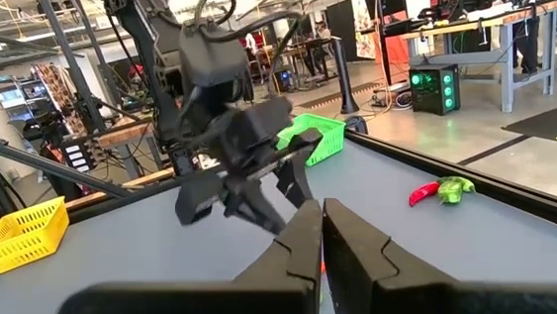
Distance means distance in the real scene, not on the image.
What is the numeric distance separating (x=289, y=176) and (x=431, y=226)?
177 millimetres

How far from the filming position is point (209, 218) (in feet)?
1.905

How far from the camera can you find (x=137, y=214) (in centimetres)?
68.6

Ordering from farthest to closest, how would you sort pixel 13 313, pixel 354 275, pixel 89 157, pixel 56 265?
pixel 89 157
pixel 56 265
pixel 13 313
pixel 354 275

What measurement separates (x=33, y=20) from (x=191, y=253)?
15.245 ft

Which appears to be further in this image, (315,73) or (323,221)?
(315,73)

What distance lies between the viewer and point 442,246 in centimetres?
33.2

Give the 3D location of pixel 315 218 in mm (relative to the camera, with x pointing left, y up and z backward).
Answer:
(-10, -17, -88)

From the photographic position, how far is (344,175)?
57.5cm

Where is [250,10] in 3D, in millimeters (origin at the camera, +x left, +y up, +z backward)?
(365, 1943, -4269)

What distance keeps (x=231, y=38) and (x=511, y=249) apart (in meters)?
0.336

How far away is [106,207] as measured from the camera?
2.469 feet

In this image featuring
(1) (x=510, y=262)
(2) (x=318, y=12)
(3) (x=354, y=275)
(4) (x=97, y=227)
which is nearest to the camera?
(3) (x=354, y=275)

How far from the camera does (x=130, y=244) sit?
568 millimetres

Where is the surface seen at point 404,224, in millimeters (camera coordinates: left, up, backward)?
(-155, -83, -389)

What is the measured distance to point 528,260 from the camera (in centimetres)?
28.5

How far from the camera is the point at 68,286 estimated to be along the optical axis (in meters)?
0.491

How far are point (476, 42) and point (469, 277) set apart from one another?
10.831ft

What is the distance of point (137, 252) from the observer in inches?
21.08

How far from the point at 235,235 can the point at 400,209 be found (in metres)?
0.246

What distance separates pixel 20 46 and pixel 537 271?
5002 mm

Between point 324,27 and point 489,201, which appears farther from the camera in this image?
point 324,27
